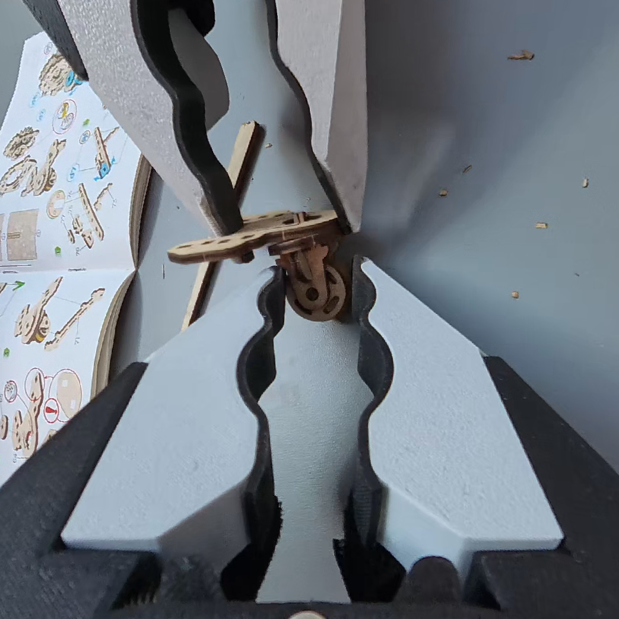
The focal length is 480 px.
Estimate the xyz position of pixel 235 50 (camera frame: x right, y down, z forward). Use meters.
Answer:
(-0.031, -0.112, 0.207)

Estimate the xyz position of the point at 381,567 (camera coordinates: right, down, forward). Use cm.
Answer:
(2.1, 7.2, 13.4)

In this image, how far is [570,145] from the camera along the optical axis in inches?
5.10

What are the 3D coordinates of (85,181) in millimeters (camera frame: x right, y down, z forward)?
(-106, -61, 231)

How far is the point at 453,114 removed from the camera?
14.9 cm

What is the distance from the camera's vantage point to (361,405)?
0.146 meters

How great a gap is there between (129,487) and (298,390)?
0.297 feet

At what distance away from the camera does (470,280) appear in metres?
0.136

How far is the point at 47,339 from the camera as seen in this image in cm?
21.6

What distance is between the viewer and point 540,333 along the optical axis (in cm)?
12.4

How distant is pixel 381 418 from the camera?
0.081m

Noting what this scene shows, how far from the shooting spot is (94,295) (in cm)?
21.1

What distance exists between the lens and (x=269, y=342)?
10.5cm

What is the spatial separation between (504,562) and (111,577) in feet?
0.163
